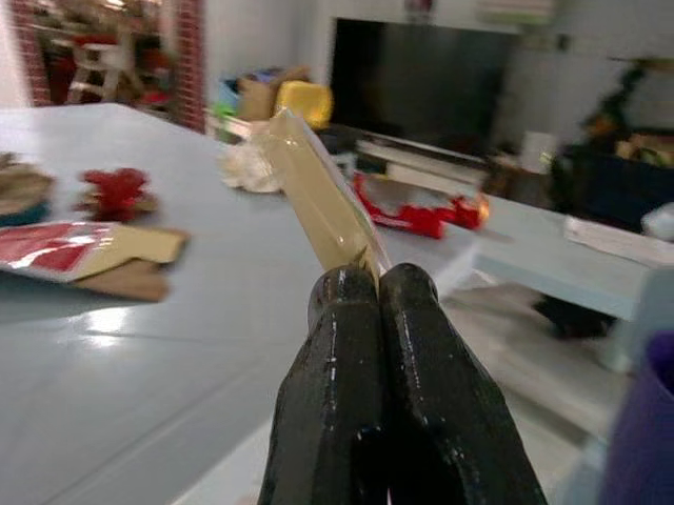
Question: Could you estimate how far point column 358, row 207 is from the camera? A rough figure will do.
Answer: 13 cm

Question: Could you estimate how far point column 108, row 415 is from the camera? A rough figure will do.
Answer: 22 cm

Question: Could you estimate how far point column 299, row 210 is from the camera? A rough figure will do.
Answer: 13 cm

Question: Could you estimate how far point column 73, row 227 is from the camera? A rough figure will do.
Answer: 36 cm

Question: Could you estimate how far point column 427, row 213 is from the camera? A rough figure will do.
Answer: 44 cm

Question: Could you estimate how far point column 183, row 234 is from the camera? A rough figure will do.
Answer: 41 cm

